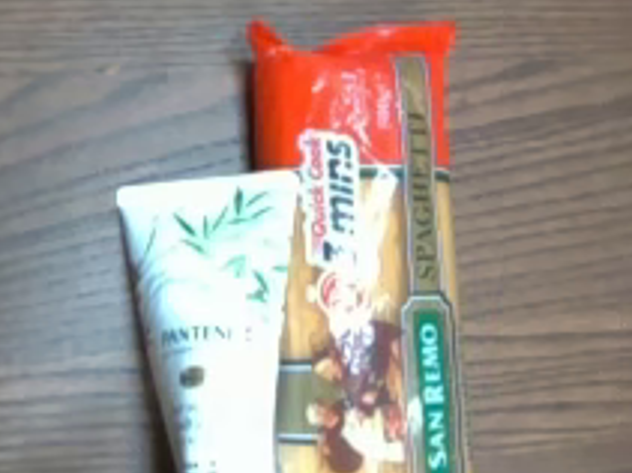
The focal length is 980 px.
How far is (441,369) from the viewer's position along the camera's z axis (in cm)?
40.4

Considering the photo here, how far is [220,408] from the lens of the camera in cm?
36.0

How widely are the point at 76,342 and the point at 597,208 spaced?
0.250m

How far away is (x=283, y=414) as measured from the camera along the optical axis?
38.6cm

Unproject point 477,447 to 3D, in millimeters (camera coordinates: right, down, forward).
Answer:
(69, 91, 439)

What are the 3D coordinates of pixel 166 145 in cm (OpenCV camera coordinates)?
(-6.5, -4.0, 41.6)

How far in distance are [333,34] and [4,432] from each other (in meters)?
0.225

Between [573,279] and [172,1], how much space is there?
0.734 feet

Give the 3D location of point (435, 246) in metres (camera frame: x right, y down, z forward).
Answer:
(0.048, 0.004, 0.412)

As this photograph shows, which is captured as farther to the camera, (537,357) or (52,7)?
(537,357)

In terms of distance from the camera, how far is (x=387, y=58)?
0.412 metres

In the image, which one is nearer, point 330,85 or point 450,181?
point 330,85

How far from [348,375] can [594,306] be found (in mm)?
140

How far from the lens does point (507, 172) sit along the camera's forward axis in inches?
18.22

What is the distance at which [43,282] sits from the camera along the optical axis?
393mm

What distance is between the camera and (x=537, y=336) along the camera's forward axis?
455mm

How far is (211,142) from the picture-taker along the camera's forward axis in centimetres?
42.2

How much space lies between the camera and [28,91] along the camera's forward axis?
1.318 feet

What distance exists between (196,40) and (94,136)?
64 millimetres
